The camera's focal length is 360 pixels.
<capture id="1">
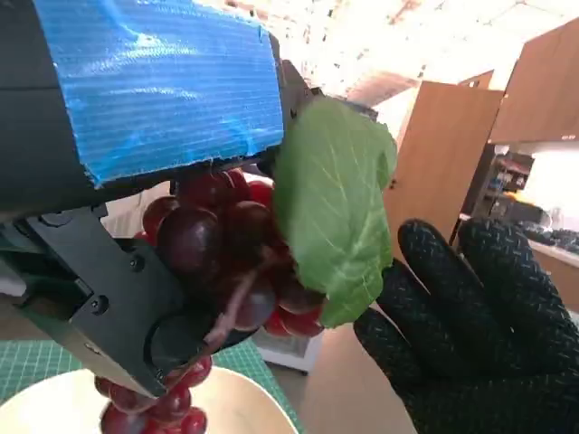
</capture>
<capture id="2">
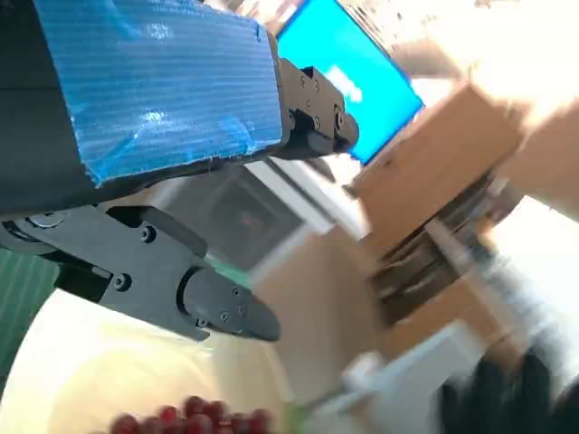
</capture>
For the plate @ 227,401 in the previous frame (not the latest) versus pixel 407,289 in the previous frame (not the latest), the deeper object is the plate @ 227,401 in the previous frame (not the latest).
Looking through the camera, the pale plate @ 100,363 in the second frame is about 0.286 m away.
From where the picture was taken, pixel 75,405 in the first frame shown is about 0.287 m away.
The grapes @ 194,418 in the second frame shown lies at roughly 0.250 m from the camera.
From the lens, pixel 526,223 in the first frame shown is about 2.710 m away.
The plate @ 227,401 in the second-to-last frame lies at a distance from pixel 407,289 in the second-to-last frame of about 0.266 m.
